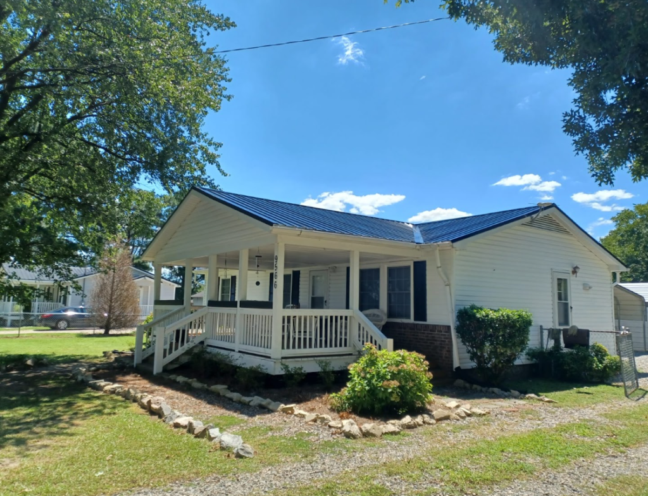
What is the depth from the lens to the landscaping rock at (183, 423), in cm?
610.9
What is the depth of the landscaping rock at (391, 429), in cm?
597.1
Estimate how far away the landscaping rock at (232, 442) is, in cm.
519.1
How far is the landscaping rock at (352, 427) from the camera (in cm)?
574.2
